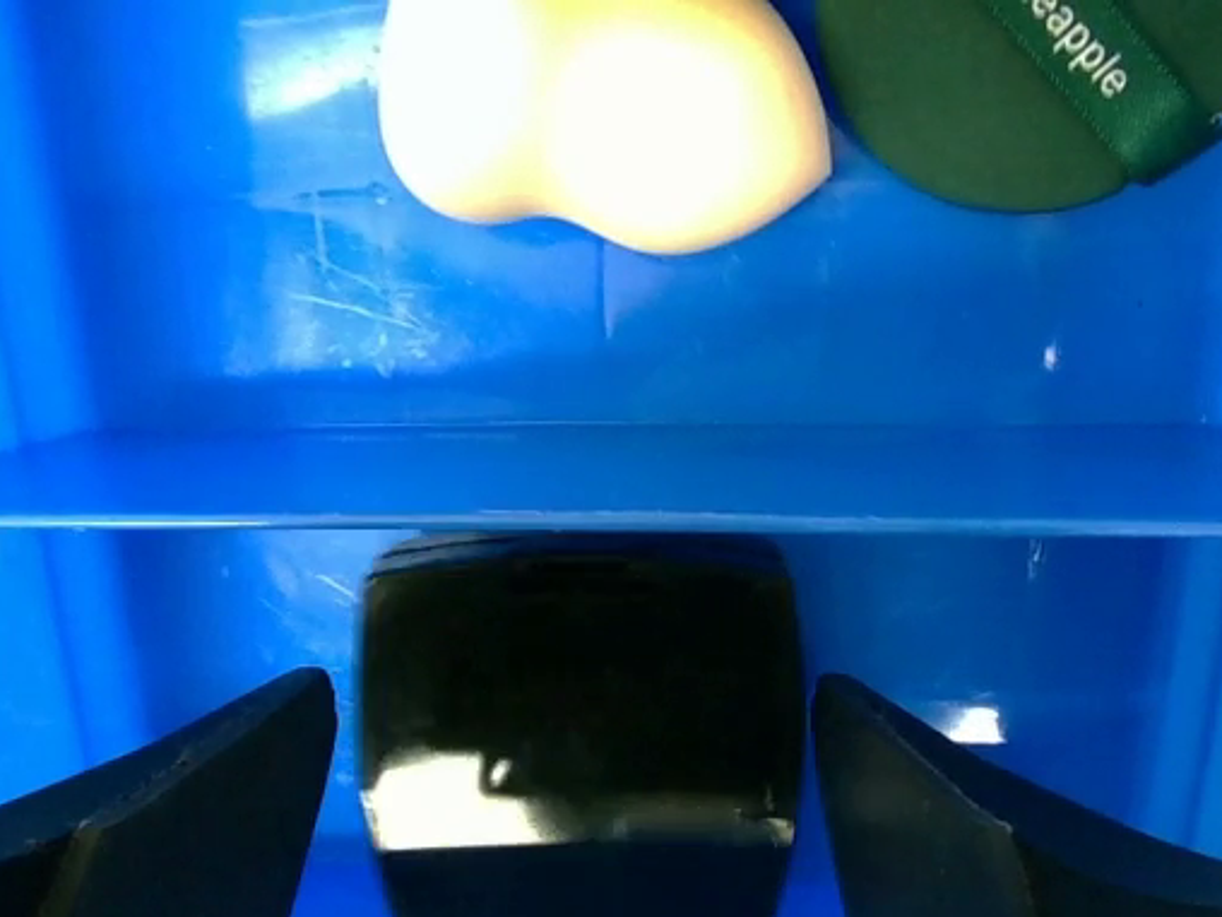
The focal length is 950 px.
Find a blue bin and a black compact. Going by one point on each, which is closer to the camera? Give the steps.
Blue bin: at (159, 362), depth: about 15.5 cm
Black compact: at (580, 699), depth: about 13.4 cm
Compare the depths: 13.4 < 15.5
Closer: black compact
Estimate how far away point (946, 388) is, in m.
0.142
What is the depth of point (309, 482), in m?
0.116
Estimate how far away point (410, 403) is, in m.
0.152
